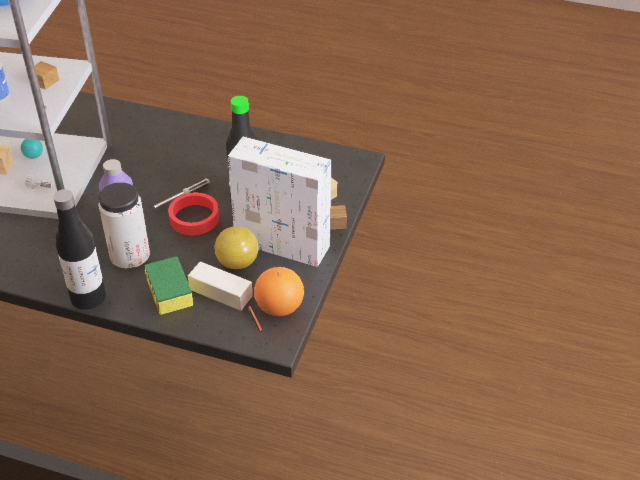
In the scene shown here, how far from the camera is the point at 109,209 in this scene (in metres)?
1.544

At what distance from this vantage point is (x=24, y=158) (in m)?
1.839

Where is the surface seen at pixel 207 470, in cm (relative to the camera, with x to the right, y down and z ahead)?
(-28.1, 57.6, 231.3)

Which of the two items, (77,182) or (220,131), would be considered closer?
(77,182)

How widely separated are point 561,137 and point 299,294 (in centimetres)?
203.0

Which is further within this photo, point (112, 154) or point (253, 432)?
point (253, 432)

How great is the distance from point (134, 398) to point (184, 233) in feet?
2.995

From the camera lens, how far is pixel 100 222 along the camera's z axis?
172.9 cm

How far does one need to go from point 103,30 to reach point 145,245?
2404 millimetres

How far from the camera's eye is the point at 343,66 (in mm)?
3614

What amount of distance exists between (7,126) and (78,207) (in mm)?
219

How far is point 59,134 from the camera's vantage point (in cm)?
189.6

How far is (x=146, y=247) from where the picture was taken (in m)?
1.637

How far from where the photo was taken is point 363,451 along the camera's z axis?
7.726 feet

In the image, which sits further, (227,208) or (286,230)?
(227,208)

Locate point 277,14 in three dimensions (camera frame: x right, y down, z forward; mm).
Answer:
(-179, -948, 3893)

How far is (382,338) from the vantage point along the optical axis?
262.4 cm
